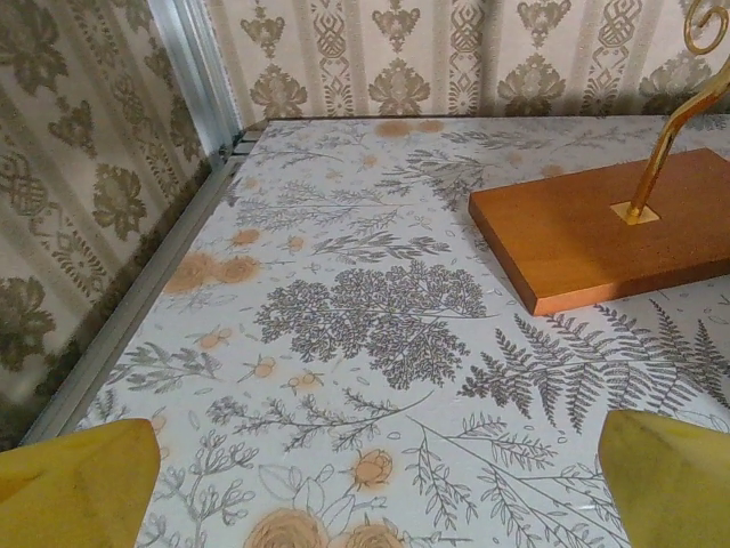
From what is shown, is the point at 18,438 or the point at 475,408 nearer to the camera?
the point at 475,408

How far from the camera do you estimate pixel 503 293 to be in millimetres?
304

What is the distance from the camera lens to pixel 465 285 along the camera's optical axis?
31.3 cm

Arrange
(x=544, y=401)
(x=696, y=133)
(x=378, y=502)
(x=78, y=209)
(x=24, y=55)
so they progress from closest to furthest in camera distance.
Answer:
(x=378, y=502)
(x=544, y=401)
(x=24, y=55)
(x=78, y=209)
(x=696, y=133)

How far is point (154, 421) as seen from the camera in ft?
0.851

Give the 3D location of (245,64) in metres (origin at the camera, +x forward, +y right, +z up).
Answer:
(0.503, -0.140, 0.239)

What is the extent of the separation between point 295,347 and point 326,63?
344mm

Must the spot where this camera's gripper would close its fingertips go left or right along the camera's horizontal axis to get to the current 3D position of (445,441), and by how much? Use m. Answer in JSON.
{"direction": "right", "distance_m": 0.039}

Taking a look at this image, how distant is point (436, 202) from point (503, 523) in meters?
0.253

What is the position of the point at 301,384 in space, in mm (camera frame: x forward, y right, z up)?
(268, -41, -66)

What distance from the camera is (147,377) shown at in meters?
0.282

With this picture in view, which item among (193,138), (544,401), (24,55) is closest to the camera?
(544,401)

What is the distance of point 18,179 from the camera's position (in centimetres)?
30.7

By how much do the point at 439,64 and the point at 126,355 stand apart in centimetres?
40.7

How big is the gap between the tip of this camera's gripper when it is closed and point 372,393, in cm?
16.9

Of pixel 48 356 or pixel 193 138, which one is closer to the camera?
pixel 48 356

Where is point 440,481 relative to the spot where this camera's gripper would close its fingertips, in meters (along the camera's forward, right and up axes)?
(0.128, 0.034, -0.069)

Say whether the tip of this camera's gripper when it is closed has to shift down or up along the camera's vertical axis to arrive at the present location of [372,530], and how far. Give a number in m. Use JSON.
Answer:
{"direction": "down", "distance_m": 0.086}

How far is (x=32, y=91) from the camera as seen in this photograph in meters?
0.316

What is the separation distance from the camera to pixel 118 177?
40.0 cm

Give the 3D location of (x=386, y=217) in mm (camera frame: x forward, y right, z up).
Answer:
(376, 14, 48)

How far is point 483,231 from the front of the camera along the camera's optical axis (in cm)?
34.7

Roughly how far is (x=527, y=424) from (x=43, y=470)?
22.2 cm

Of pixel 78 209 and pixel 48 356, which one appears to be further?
pixel 78 209

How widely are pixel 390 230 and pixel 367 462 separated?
0.190 metres

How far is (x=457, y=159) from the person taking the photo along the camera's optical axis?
1.411 feet

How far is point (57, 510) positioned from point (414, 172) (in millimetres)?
388
